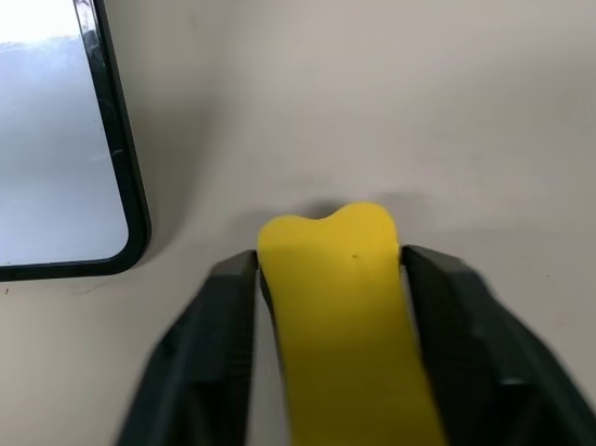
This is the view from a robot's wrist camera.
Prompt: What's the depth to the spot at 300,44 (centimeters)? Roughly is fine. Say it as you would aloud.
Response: Eleven centimetres

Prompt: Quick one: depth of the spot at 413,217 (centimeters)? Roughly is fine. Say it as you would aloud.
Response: Twelve centimetres

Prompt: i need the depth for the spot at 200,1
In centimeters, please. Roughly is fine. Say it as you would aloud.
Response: Eleven centimetres

